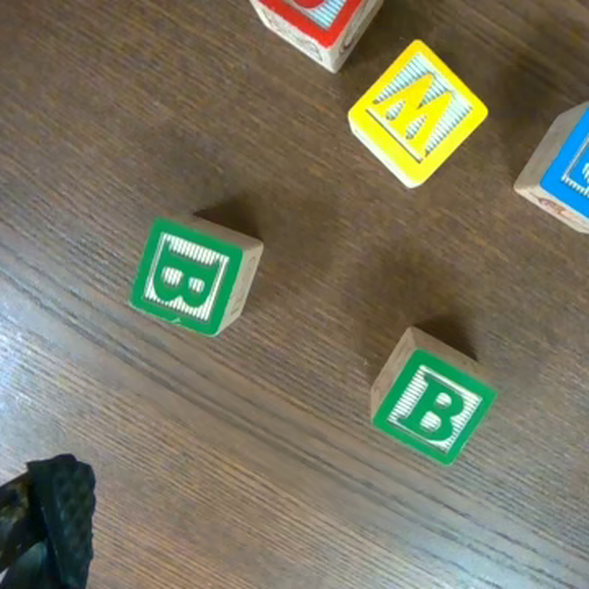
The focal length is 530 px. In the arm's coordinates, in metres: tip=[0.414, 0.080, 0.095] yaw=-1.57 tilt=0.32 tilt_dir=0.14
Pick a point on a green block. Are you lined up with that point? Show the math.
Green block: at (431, 393)
Where the gripper would land: (363, 349)
Gap right in the image ≈ 0.022 m
Gap up in the image ≈ -0.007 m
Image right, in the arm's axes = (cos(yaw), sin(yaw)) = (cos(-1.57), sin(-1.57)) = (0.001, -1.000)
Image up, in the arm's axes = (-sin(yaw), cos(yaw)) = (1.000, 0.001)
Move = gap right × image right + gap up × image up = 0.022 × (0.001, -1.000) + (-0.007) × (1.000, 0.001) = (-0.007, -0.022) m
Goal = tip + move = (0.414, 0.080) + (-0.007, -0.022) = (0.407, 0.058) m
Length of the move = √((-0.007)² + (-0.022)²) = 0.023 m
Lined up (within 0.02 m)? 0.023 ≥ 0.02, so no
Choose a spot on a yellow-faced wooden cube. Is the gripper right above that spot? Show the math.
Yellow-faced wooden cube: at (416, 113)
Where the gripper would land: (363, 349)
Gap right in the image ≈ 0.015 m
Gap up in the image ≈ 0.078 m
Image right, in the arm's axes = (cos(yaw), sin(yaw)) = (cos(-1.57), sin(-1.57)) = (0.001, -1.000)
Image up, in the arm's axes = (-sin(yaw), cos(yaw)) = (1.000, 0.001)
Move = gap right × image right + gap up × image up = 0.015 × (0.001, -1.000) + 0.078 × (1.000, 0.001) = (0.078, -0.015) m
Goal = tip + move = (0.414, 0.080) + (0.078, -0.015) = (0.492, 0.065) m
Length of the move = √(0.078² + (-0.015)²) = 0.079 m
Lined up (within 0.02 m)? 0.079 ≥ 0.02, so no
